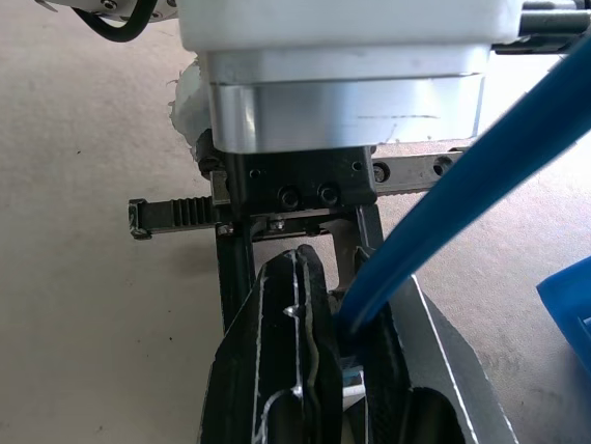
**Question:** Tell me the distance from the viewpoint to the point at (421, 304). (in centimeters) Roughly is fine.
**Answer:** 7 cm.

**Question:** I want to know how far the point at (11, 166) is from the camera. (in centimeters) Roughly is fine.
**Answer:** 18 cm.

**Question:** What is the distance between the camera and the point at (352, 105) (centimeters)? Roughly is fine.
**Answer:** 7 cm.

